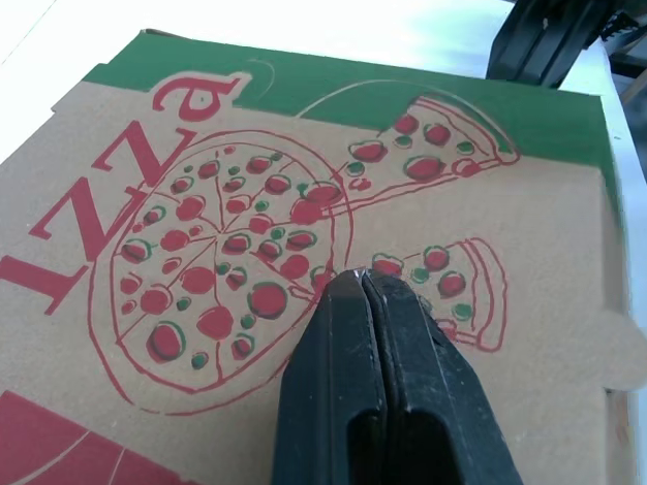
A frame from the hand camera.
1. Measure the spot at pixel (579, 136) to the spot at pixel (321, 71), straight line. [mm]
102
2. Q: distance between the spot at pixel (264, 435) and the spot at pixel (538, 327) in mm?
68
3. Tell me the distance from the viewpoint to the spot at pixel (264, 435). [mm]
88
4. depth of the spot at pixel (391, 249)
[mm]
114
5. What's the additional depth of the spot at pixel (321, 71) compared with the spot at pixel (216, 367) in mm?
73
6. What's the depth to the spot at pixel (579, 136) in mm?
134
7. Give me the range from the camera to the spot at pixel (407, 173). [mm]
131
